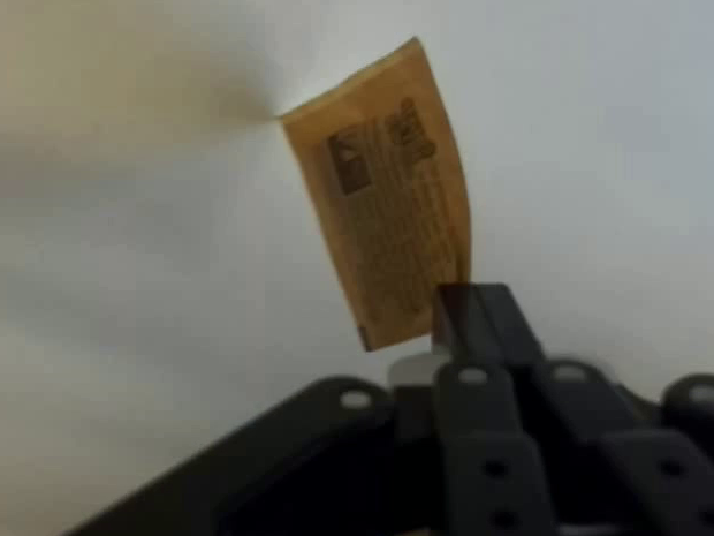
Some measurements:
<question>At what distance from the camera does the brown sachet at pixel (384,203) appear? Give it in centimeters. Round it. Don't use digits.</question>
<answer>eighteen centimetres</answer>
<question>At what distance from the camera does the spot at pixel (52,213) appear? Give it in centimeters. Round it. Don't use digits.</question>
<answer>twenty-one centimetres</answer>
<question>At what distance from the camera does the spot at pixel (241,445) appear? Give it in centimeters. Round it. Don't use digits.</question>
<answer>eleven centimetres</answer>
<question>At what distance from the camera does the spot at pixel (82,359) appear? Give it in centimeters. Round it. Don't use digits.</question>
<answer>twenty-four centimetres</answer>
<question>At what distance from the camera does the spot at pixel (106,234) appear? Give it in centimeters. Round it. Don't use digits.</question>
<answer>twenty-two centimetres</answer>
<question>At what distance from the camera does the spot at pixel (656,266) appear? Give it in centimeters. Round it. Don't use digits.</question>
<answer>twenty-seven centimetres</answer>
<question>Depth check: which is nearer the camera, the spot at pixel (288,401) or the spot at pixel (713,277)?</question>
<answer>the spot at pixel (288,401)</answer>
